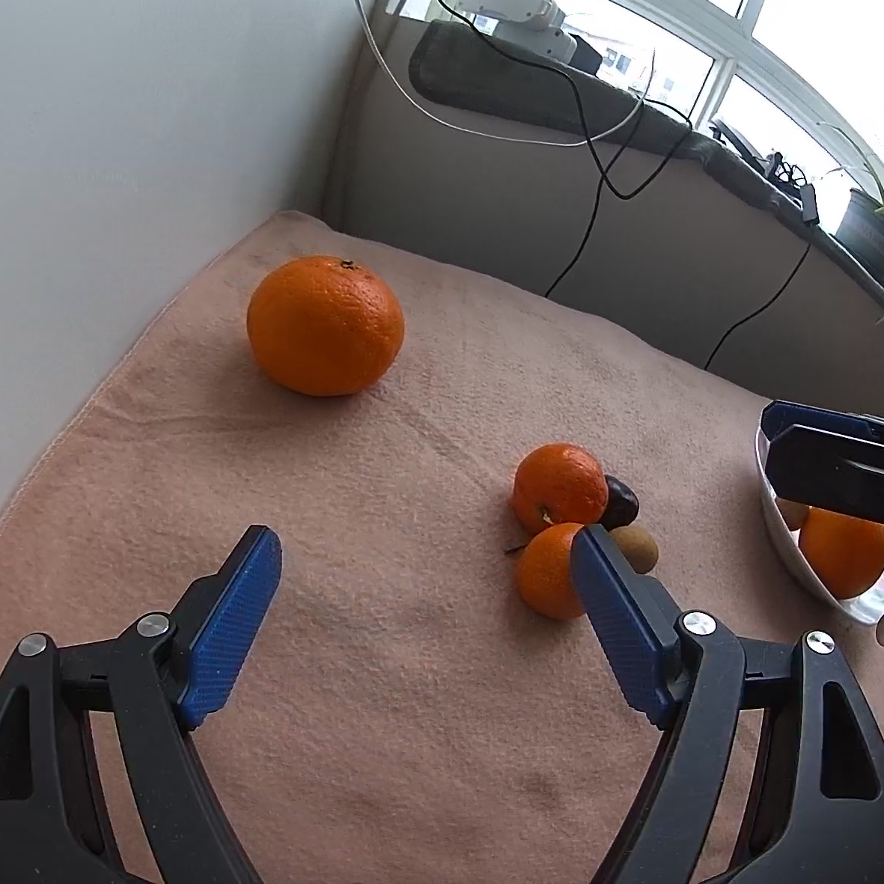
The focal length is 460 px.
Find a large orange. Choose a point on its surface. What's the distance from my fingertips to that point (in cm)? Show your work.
Where the fingertips would meet: pixel (425, 528), depth ~ 13.1 cm
Large orange: pixel (324, 324), depth ~ 17.9 cm
Ahead = object depth - fingertip depth = 17.9 - 13.1 = 4.8 cm
Right of the fingertips ~ -4.0 cm
Down from the fingertips ~ -6.8 cm
Straight-line distance = sqrt(ahead**2 + right**2 + down**2) = sqrt(4.8**2 + (-4.0)**2 + (-6.8)**2) = 9.2 cm
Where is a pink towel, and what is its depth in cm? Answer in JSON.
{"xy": [407, 727], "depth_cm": 11.6}
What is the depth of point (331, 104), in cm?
34.5
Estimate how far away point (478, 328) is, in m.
0.29
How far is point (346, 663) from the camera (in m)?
0.13
